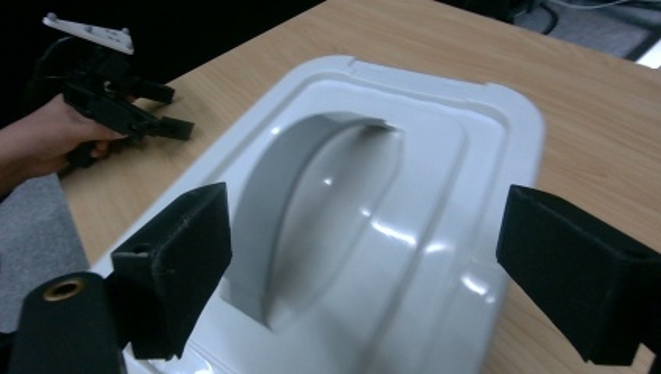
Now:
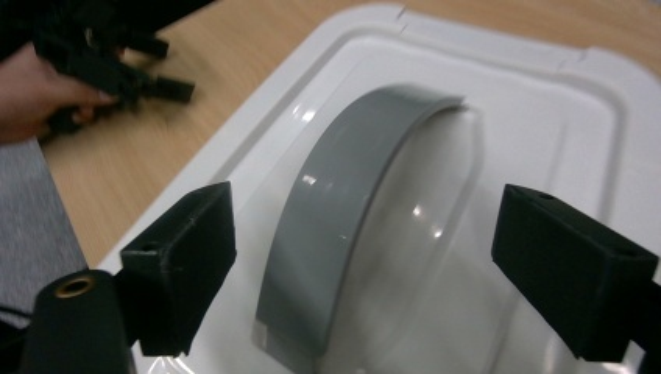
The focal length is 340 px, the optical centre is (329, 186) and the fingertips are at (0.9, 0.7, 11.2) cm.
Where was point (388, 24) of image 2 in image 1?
[342, 69]
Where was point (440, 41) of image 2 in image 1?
[381, 80]
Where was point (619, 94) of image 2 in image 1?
[507, 116]
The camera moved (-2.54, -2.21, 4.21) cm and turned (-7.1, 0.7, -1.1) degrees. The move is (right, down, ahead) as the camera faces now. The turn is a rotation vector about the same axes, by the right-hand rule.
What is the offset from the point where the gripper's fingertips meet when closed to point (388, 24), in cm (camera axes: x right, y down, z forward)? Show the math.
In image 1: (342, 69)
Lens distortion: small
Without the rotation = (342, 69) rotated by (7.1, -0.7, 1.1) degrees = (341, 20)
Disparity in x = 341 - 388 = -47 px
Pixels from centre = 341 - 329 = 12 px
Depth = (focal length * move right - pixels from centre * move ahead) / disparity = (340 * (-2.54) - 12 * 4.21) / (-47) = (-863.6 - 50.52) / (-47) = -914.12 / (-47) = 19.4 cm
Right of the camera = (x - centre x) * depth / focal length = (388 - 329) * 19.4 / 340 = 3.4 cm
Down from the camera = (y - centre y) * depth / focal length = (24 - 186) * 19.4 / 340 = -9.2 cm
From the fingertips = (right, down, depth) - fingertips = (3.4, -9.2, 19.4) - (0.9, 0.7, 11.2) = (2.5, -9.9, 8.2) cm
Between the fingers? no
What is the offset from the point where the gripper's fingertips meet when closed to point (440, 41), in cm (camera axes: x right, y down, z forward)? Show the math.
In image 1: (381, 80)
Lens distortion: small
Without the rotation = (381, 80) rotated by (7.1, -0.7, 1.1) degrees = (382, 33)
Disparity in x = 382 - 440 = -58 px
Pixels from centre = 382 - 329 = 53 px
Depth = (focal length * move right - pixels from centre * move ahead) / disparity = (340 * (-2.54) - 53 * 4.21) / (-58) = (-863.6 - 223.13) / (-58) = -1086.73 / (-58) = 18.7 cm
Right of the camera = (x - centre x) * depth / focal length = (440 - 329) * 18.7 / 340 = 6.1 cm
Down from the camera = (y - centre y) * depth / focal length = (41 - 186) * 18.7 / 340 = -8.0 cm
From the fingertips = (right, down, depth) - fingertips = (6.1, -8.0, 18.7) - (0.9, 0.7, 11.2) = (5.2, -8.7, 7.5) cm
Between the fingers? no
